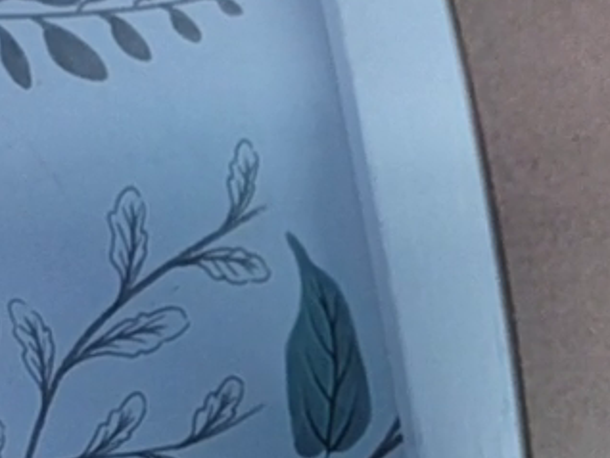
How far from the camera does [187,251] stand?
0.100 metres

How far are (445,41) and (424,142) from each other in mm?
16

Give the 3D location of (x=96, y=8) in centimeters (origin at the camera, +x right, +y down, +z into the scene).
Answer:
(-3.4, -3.6, 9.9)

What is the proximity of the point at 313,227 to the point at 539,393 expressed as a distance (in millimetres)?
45

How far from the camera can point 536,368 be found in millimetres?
99

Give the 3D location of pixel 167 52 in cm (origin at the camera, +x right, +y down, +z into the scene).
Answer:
(-2.2, -2.8, 10.0)

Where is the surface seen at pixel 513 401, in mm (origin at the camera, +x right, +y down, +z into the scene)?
(32, 26, 93)

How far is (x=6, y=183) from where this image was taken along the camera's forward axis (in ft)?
0.324

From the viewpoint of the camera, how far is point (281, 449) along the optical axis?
0.100 meters

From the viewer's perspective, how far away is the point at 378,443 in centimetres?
10.1

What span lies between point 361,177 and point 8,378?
0.066 metres

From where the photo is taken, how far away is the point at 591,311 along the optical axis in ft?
0.327

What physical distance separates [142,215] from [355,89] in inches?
1.48

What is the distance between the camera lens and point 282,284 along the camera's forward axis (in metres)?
0.100

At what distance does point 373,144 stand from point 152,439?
5.8 cm

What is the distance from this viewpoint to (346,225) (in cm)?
10.1

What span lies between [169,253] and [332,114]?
3.3cm

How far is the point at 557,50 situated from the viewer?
99mm
